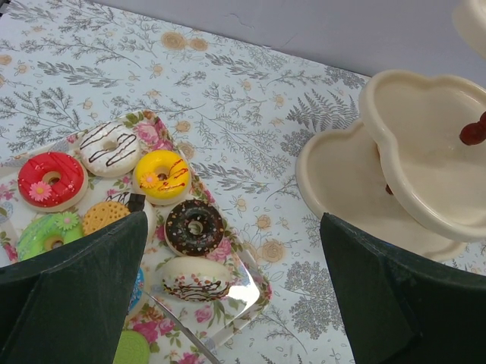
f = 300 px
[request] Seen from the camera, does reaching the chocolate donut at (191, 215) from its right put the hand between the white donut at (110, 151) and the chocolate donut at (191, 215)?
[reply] No.
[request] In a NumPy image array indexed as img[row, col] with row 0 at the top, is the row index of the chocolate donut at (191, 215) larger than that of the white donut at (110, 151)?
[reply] Yes.
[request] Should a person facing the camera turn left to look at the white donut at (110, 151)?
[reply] No.
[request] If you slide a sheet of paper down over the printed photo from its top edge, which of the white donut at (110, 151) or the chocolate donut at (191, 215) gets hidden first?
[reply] The white donut.
